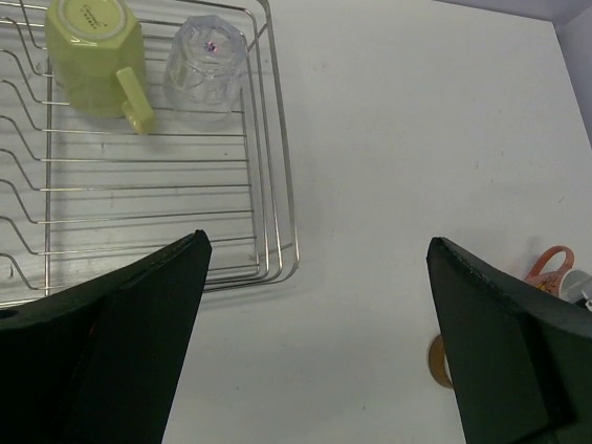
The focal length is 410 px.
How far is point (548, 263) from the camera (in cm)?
64.1
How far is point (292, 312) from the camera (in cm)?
46.6
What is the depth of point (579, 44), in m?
0.824
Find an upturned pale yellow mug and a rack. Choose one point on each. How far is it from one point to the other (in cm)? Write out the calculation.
Upturned pale yellow mug: pixel (88, 48), depth ~ 32.1 cm
Rack: pixel (275, 216), depth ~ 48.4 cm
Offset in the image plane ~ 18.8 cm
Depth offset = 48.4 - 32.1 = 16.3 cm
Distance = sqrt(offset in the image plane**2 + depth offset**2) = sqrt(18.8**2 + 16.3**2) = 24.9 cm
